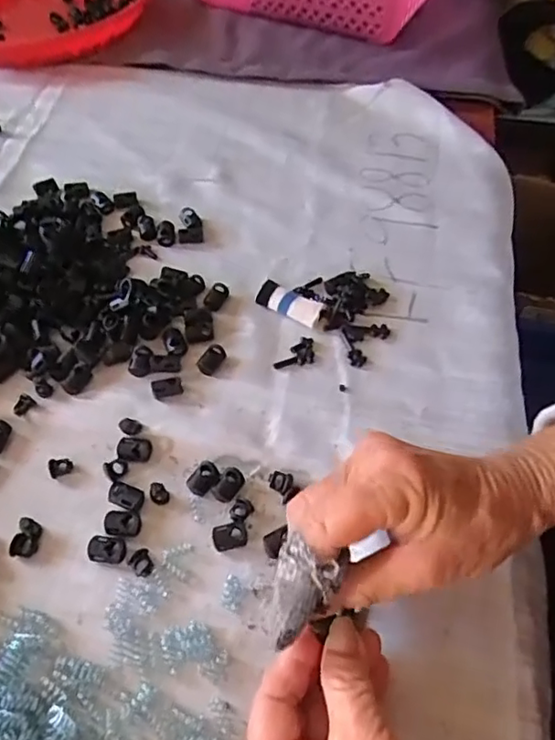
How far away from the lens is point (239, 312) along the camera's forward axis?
1.351 ft

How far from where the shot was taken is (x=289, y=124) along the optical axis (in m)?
0.526

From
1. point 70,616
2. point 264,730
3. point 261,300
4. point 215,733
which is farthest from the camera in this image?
point 261,300

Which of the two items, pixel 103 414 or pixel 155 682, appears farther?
pixel 103 414

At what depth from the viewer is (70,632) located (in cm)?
28.8

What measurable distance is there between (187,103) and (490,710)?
1.761 ft

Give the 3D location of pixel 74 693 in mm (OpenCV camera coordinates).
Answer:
(-98, 156, 268)

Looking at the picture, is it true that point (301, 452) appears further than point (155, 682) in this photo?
Yes

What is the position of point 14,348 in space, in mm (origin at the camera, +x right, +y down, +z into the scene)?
(-176, -14, 372)

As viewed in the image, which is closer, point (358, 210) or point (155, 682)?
point (155, 682)

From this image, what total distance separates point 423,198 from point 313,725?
381mm

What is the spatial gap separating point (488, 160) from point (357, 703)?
41.6 cm

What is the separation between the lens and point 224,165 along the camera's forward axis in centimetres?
50.8

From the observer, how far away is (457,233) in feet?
1.470

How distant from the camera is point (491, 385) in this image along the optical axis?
0.372 m

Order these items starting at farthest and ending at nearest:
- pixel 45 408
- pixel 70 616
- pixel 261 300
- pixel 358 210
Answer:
1. pixel 358 210
2. pixel 261 300
3. pixel 45 408
4. pixel 70 616

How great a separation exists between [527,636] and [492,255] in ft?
0.873

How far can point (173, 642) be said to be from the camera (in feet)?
0.935

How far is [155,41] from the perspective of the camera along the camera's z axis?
0.599 m

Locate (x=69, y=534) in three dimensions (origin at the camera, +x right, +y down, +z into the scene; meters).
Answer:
(-0.119, 0.094, 0.317)

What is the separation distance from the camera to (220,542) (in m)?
0.314

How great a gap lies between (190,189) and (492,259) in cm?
25.1

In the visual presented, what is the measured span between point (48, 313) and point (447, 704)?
33.1 centimetres
